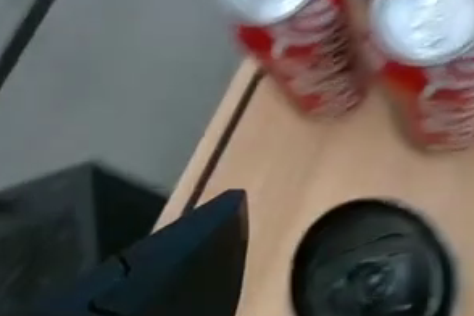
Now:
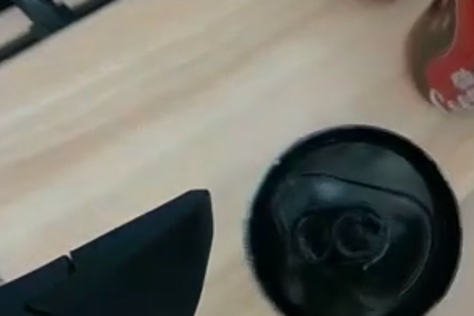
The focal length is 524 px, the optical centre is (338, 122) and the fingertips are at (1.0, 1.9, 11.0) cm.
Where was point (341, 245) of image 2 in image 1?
[363, 298]
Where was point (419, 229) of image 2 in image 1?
[411, 251]
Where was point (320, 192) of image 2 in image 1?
[332, 271]
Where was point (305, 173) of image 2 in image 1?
[317, 263]
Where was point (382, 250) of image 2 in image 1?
[393, 281]
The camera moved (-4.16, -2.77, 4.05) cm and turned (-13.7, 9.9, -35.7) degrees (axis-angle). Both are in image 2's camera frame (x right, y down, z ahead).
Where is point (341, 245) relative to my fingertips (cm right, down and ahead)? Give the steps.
Match in image 1: (363, 298)
Lens distortion: small
With the camera's turn undone = (363, 298) rotated by (13.7, -9.9, 35.7) degrees = (211, 131)
Disparity in x = 211 - 341 = -130 px
Pixels from centre = 211 - 338 = -127 px
Depth = (focal length * move right - pixels from centre * move ahead) / disparity = (524 * (-4.16) - (-127) * 4.05) / (-130) = (-2179.84 - (-514.35)) / (-130) = -1665.49 / (-130) = 12.8 cm
Right of the camera = (x - centre x) * depth / focal length = (341 - 338) * 12.8 / 524 = 0.1 cm
Down from the camera = (y - centre y) * depth / focal length = (245 - 122) * 12.8 / 524 = 3.0 cm
From the fingertips = (right, down, depth) - fingertips = (0.1, 3.0, 12.8) - (1.0, 1.9, 11.0) = (-0.9, 1.1, 1.8) cm
Between the fingers? maybe
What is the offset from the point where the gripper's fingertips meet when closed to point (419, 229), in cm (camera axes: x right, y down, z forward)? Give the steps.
Match in image 1: (411, 251)
Lens distortion: small
With the camera's turn undone = (411, 251) rotated by (13.7, -9.9, 35.7) degrees = (276, 121)
Disparity in x = 276 - 419 = -143 px
Pixels from centre = 276 - 338 = -62 px
Depth = (focal length * move right - pixels from centre * move ahead) / disparity = (524 * (-4.16) - (-62) * 4.05) / (-143) = (-2179.84 - (-251.1)) / (-143) = -1928.74 / (-143) = 13.5 cm
Right of the camera = (x - centre x) * depth / focal length = (419 - 338) * 13.5 / 524 = 2.1 cm
Down from the camera = (y - centre y) * depth / focal length = (229 - 122) * 13.5 / 524 = 2.8 cm
From the fingertips = (right, down, depth) - fingertips = (2.1, 2.8, 13.5) - (1.0, 1.9, 11.0) = (1.1, 0.9, 2.5) cm
Between the fingers? no
